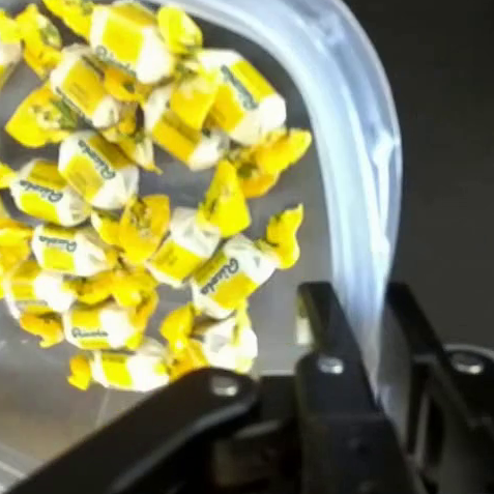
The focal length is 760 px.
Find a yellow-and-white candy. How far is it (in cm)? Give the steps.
Position in the image: (68, 249)
Edge pixels: (31, 248), (116, 253)
Apparent size = sqrt((116 - 31)^2 + (253 - 248)^2) = 85 px
Actual size: about 2.2 cm
Depth = focal length * actual size / apparent size = 760 * 2.2 / 85 = 19.7 cm
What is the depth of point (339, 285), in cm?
16.4
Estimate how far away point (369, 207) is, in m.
0.159
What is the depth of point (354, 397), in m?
0.119
